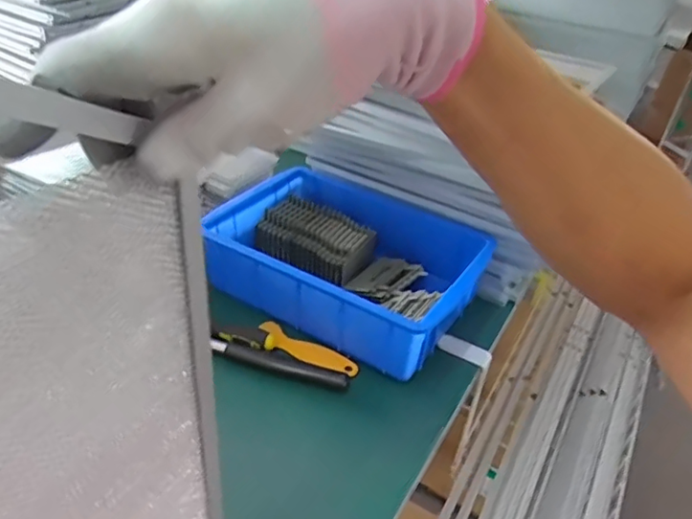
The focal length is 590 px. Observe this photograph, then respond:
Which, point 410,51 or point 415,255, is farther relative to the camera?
point 415,255

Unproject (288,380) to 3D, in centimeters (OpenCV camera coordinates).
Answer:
(-5.7, 12.0, 58.6)

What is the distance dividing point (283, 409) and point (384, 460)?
105 millimetres

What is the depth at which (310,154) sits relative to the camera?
0.781 m

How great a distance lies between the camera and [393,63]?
0.222 m

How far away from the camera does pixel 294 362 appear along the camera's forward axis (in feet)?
1.982

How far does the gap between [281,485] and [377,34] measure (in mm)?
406

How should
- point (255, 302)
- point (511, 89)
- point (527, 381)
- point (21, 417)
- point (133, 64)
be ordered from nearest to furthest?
point (133, 64) → point (511, 89) → point (21, 417) → point (255, 302) → point (527, 381)

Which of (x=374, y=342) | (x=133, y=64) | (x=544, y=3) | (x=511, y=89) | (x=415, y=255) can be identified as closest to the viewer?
(x=133, y=64)

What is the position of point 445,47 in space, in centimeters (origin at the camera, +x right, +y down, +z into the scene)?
(3.7, -7.9, 22.1)

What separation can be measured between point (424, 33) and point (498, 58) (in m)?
0.038

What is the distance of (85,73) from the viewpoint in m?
0.200

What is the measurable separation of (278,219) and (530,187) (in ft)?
1.613

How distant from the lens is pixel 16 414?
27.5 centimetres

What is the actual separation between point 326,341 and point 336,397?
0.076 meters

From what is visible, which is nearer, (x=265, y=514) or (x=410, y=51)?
(x=410, y=51)

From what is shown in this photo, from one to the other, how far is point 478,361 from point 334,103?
48.1 cm

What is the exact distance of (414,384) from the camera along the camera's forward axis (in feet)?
1.996

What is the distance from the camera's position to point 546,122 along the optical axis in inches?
9.88

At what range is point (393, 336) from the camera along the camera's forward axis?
1.863ft

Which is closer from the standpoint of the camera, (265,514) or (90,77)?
(90,77)

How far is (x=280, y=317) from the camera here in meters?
0.656

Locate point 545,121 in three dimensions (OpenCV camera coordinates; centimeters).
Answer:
(8.4, -5.9, 25.1)
